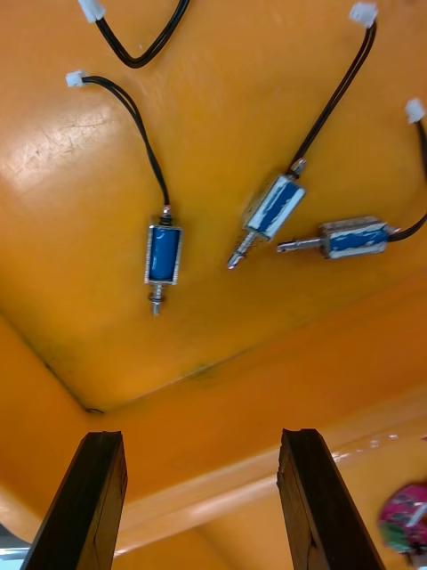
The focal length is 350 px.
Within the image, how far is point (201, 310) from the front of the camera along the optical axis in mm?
195

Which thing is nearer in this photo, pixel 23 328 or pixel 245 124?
pixel 245 124

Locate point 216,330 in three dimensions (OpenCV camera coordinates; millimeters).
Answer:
(7, 31, 201)

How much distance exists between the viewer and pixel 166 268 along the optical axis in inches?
6.71

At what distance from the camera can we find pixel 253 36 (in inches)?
5.68

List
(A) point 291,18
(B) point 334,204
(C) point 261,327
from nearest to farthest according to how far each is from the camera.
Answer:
(A) point 291,18, (B) point 334,204, (C) point 261,327

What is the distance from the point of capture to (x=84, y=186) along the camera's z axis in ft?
0.54

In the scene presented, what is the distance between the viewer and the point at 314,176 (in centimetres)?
16.9

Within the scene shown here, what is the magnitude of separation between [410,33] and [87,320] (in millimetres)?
204

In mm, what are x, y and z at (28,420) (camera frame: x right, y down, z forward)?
(-88, 72, 173)

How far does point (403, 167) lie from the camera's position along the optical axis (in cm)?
16.9

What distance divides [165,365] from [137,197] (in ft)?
0.33

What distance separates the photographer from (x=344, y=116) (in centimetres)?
15.8

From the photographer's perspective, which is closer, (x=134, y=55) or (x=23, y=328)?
(x=134, y=55)

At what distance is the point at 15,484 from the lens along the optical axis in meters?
0.15

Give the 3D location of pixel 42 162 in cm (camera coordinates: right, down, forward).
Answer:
(-7.5, -5.3, 16.0)

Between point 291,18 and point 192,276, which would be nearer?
point 291,18

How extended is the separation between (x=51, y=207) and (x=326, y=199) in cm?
13.5

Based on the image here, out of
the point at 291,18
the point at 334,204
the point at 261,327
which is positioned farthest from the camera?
the point at 261,327

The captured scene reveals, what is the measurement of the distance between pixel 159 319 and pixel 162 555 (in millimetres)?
174

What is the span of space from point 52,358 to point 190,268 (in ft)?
0.32

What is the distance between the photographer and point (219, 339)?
20.3cm

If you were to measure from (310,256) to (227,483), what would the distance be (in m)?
0.12
